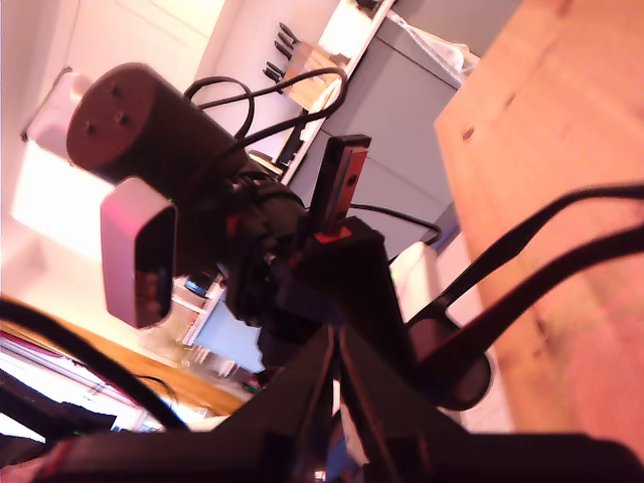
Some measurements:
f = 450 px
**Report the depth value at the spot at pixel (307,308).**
Maybe 0.22 meters.

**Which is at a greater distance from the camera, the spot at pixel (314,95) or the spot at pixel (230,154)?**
I'd go with the spot at pixel (314,95).

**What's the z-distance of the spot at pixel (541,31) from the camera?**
Its depth is about 0.61 meters.

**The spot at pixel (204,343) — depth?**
It's 3.25 meters away.

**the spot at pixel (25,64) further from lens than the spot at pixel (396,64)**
Yes

